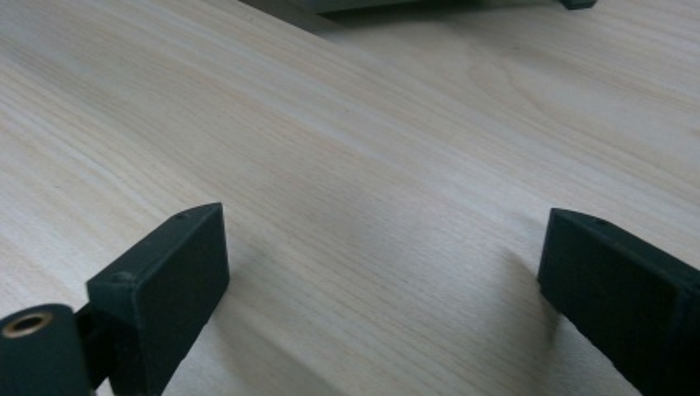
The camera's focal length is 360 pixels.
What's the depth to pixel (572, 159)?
~11.6 centimetres

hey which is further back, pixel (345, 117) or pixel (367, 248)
pixel (345, 117)

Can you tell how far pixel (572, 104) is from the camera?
~12.9 centimetres

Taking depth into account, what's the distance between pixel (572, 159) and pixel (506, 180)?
~2.5 centimetres

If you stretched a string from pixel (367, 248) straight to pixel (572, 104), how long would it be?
~9.3 centimetres

